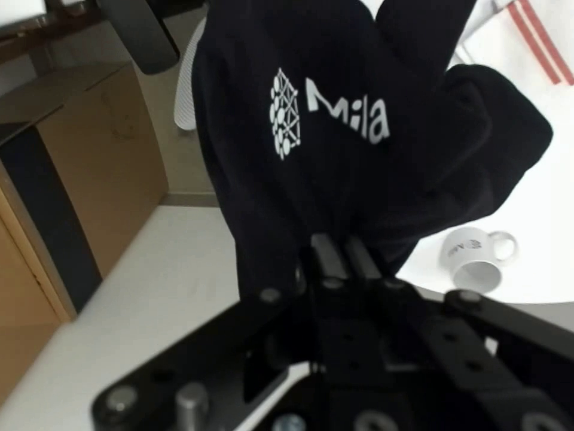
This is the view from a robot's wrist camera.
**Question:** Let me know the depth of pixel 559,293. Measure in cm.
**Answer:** 87.9 cm

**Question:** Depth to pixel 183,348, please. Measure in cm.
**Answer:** 9.8 cm

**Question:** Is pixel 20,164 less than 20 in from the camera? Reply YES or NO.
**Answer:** NO

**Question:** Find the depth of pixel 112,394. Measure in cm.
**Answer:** 8.4 cm

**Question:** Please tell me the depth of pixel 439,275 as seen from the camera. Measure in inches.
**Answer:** 35.7 in

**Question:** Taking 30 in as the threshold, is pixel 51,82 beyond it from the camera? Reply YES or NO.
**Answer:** YES

